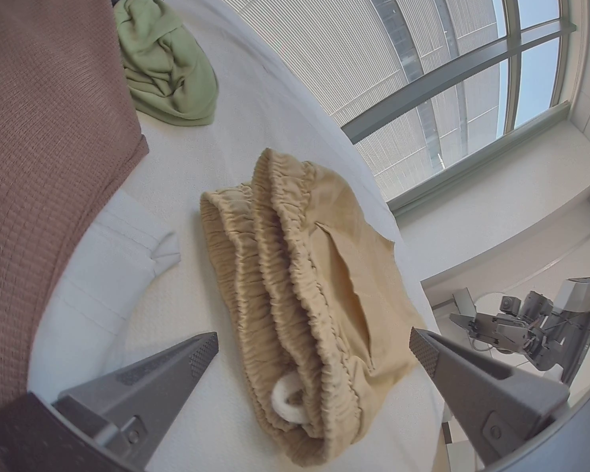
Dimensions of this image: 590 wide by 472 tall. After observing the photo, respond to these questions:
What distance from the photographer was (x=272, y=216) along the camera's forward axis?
0.321ft

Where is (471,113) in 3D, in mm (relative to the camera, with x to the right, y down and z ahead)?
(1485, -1047, 1206)

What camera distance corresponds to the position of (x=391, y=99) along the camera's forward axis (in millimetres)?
1170

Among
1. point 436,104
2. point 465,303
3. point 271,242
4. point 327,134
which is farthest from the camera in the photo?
point 465,303

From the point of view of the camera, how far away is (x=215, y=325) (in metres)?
0.098

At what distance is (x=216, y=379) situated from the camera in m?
0.084

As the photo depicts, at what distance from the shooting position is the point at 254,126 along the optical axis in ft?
0.727

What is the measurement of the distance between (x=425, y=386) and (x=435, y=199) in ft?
6.569

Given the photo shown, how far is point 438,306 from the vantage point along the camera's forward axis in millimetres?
2018

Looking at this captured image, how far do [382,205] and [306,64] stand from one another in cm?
89.8

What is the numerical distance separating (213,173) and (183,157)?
25 mm

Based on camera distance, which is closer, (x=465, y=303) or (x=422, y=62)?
(x=422, y=62)

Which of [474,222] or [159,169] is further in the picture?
[474,222]

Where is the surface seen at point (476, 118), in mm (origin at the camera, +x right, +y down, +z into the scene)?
(1587, -1046, 1246)

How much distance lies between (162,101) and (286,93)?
0.419m

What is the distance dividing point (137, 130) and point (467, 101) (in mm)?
2061

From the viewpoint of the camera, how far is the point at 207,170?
0.138m

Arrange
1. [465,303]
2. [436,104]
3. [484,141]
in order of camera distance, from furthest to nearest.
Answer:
[465,303] > [484,141] > [436,104]

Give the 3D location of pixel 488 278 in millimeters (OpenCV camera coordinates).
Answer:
(2236, 508, 1769)

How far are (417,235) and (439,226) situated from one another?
23.7 centimetres

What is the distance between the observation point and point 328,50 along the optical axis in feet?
2.976

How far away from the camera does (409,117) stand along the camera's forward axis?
125.7 centimetres

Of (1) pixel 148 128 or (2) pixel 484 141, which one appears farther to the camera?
(2) pixel 484 141
